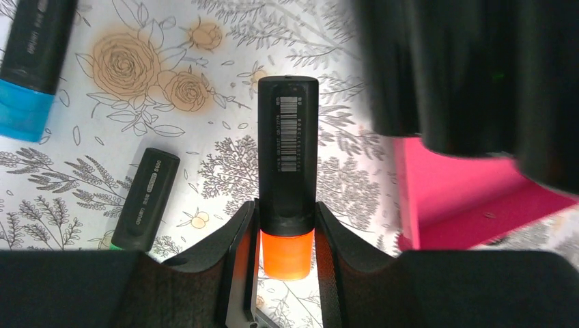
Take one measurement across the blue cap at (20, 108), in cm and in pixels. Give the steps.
Real size ≈ 3.0 cm
Edge pixels: (12, 137), (26, 89)
Size in pixels = √((26 - 12)² + (137 - 89)²) = 50 px
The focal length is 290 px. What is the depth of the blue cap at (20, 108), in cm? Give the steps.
Distance from the camera = focal length × real size / size in pixels = 290 × 3.0 / 50 = 17.4 cm
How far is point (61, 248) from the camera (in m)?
0.212
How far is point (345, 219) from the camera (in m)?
0.260
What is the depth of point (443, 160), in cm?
25.5
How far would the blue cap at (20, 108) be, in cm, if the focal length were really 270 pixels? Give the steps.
Distance from the camera = focal length × real size / size in pixels = 270 × 3.0 / 50 = 16.2 cm
